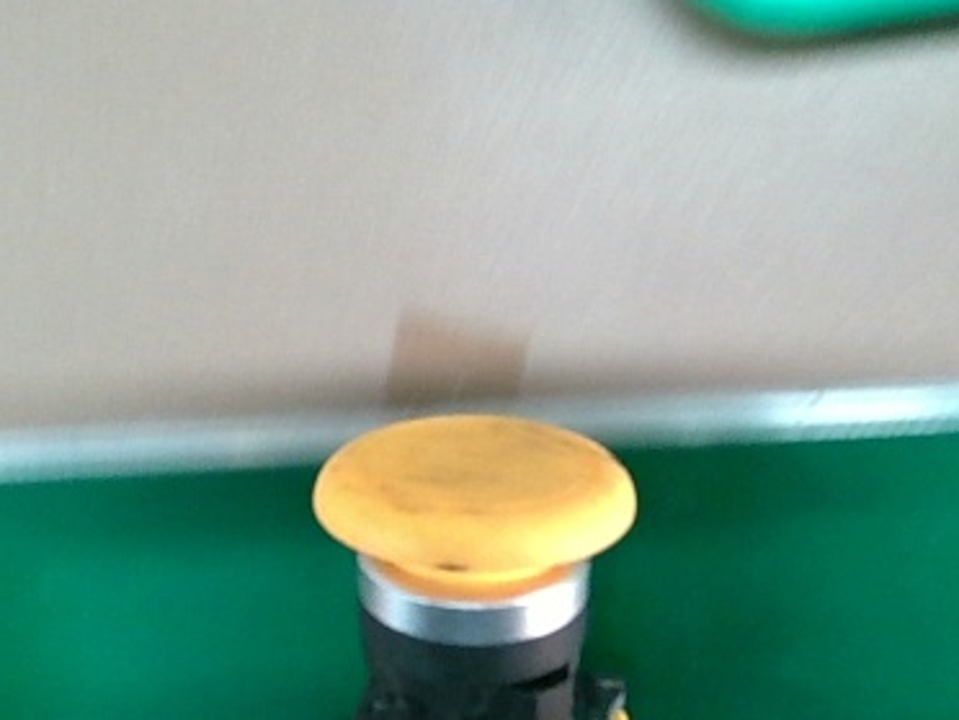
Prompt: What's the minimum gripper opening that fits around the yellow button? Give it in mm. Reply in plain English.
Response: About 41 millimetres.

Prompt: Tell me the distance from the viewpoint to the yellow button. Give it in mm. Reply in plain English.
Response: Estimated at 124 millimetres.

